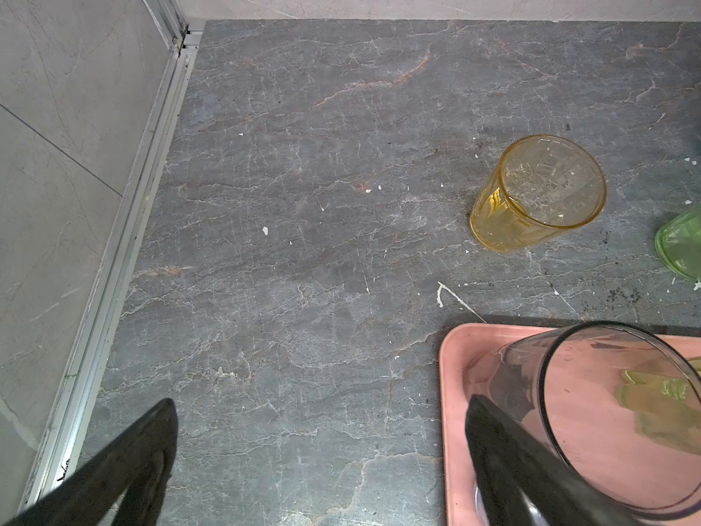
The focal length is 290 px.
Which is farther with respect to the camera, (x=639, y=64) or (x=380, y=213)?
(x=639, y=64)

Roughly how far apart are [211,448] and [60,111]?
376 millimetres

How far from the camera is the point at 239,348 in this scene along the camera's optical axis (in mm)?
301

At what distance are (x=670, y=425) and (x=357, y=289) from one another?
0.224 m

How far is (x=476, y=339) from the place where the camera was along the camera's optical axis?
1.006ft

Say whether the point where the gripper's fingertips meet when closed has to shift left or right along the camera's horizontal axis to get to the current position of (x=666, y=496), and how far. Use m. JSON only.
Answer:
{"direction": "right", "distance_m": 0.162}

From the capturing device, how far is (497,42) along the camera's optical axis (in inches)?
16.60

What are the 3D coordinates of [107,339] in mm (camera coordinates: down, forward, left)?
(78, 299, 265)

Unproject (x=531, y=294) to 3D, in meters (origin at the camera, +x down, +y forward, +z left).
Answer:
(0.029, 0.327, -0.185)

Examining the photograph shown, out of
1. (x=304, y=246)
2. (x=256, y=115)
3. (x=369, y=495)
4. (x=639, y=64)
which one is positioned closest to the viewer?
(x=369, y=495)

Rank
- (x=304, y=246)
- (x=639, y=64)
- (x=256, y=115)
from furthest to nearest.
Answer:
(x=639, y=64) → (x=256, y=115) → (x=304, y=246)

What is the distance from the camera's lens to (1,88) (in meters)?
0.237

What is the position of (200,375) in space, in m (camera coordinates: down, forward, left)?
(0.107, 0.293, 0.155)

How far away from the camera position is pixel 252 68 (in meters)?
0.404

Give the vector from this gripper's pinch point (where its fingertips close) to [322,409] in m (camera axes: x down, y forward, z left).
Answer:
(0.085, 0.193, 0.018)

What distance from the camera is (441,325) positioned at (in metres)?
0.314

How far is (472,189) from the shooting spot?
35.8 centimetres

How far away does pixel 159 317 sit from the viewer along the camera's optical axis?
1.006 ft

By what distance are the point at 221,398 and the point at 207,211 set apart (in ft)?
0.652

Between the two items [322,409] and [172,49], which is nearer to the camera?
[322,409]

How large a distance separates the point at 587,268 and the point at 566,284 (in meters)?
0.030

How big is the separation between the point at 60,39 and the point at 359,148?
1.162 feet

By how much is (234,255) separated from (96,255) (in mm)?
207

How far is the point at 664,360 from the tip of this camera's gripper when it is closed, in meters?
0.194

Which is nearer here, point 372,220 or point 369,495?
point 369,495

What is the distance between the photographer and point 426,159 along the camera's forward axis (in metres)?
0.367

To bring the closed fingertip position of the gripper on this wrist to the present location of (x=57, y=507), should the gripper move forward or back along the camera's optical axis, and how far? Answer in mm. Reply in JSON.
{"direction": "back", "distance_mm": 41}
